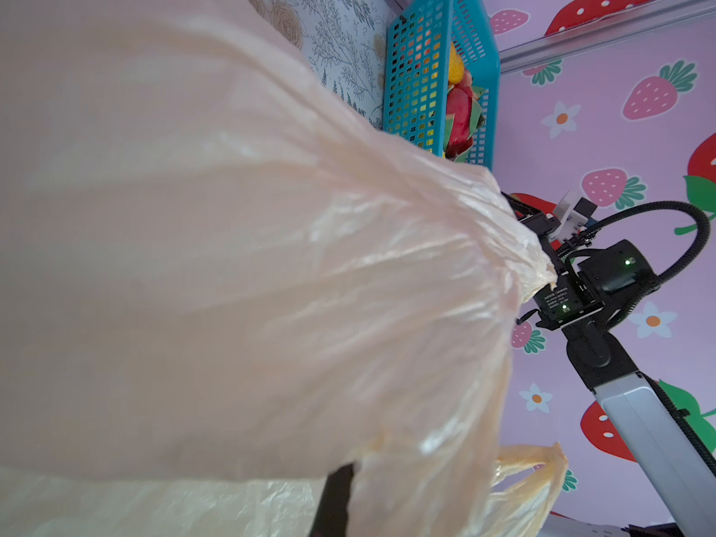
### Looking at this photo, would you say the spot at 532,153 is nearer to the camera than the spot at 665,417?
No.

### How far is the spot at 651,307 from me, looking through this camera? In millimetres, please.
554 millimeters.

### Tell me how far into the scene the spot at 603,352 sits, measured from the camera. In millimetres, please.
365 millimeters.

